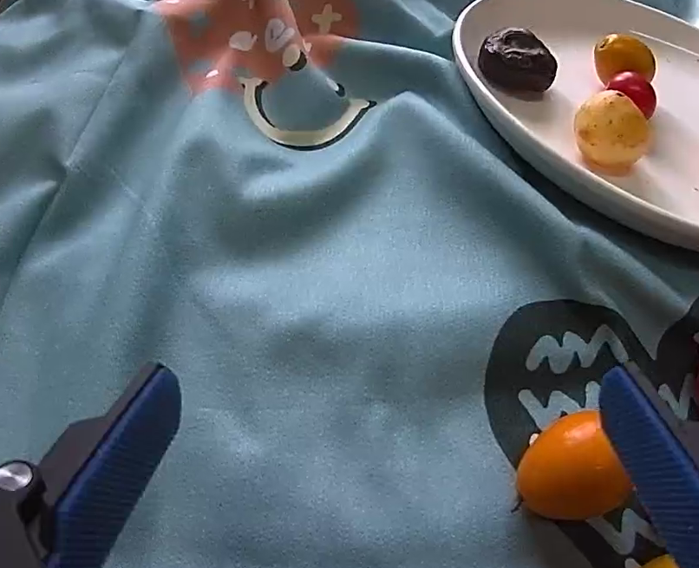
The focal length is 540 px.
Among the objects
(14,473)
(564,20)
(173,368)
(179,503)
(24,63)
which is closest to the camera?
(14,473)

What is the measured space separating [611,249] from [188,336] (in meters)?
0.160

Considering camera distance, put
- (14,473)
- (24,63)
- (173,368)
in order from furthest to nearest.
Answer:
(24,63), (173,368), (14,473)

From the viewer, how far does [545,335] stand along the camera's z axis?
0.187 m

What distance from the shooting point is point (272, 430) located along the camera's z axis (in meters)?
0.167

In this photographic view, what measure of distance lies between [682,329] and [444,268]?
3.92 inches

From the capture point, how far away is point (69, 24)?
0.254 metres

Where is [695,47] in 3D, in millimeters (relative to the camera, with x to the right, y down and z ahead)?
(260, -172, 310)

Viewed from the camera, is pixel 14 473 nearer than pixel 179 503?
Yes

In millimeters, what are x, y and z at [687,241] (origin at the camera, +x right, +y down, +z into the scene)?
(141, -14, 190)

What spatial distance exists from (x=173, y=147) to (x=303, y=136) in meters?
0.070

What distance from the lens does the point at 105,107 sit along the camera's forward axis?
0.222m

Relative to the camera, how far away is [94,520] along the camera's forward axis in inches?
2.99

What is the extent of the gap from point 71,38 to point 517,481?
303 millimetres

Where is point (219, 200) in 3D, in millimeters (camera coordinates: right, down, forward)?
(-52, -32, 207)

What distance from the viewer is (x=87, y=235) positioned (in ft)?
0.646

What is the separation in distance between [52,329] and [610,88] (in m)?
0.295

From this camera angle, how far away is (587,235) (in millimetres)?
188

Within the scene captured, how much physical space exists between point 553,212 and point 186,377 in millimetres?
149

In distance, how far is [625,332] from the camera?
18.3 cm

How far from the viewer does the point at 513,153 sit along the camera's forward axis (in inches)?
9.12

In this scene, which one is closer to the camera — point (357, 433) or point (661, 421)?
point (661, 421)
